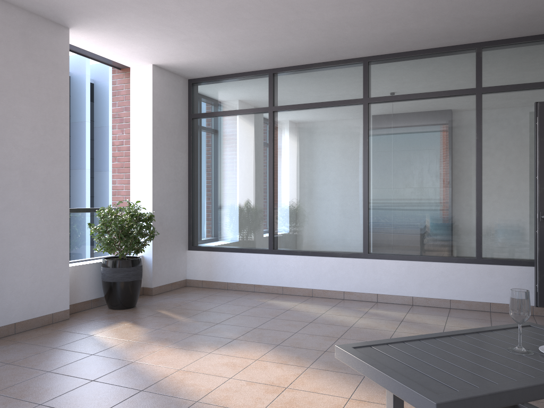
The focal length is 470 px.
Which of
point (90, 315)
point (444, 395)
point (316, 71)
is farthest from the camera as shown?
point (316, 71)

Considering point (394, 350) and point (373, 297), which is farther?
point (373, 297)

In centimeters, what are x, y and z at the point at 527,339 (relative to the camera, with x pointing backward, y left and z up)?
(-237, -128, -68)

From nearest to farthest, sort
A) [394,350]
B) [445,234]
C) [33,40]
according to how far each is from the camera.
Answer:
[394,350]
[33,40]
[445,234]

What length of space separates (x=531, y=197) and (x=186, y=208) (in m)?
4.24

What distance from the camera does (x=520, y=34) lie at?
4858 mm

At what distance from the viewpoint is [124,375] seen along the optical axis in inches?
124

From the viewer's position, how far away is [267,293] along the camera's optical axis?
6051mm

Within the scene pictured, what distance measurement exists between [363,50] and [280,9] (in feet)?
4.88

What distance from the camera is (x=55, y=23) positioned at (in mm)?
4556

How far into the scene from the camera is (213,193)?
6476mm

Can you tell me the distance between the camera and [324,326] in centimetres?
440

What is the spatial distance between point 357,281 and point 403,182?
1.28 metres

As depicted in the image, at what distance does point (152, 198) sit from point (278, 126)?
184 centimetres

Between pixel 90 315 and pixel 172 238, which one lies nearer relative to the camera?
pixel 90 315

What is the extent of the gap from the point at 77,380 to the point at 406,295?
11.9 ft

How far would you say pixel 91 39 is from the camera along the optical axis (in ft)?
16.4

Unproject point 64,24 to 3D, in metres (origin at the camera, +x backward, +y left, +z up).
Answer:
(-4.58, 2.02, 1.75)

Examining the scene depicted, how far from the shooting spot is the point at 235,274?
627cm

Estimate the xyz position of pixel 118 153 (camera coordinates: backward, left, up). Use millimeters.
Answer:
(-6122, 1999, 652)

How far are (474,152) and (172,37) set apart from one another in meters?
3.46

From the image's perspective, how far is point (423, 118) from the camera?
17.6ft

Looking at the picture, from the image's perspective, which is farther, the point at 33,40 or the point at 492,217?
the point at 492,217
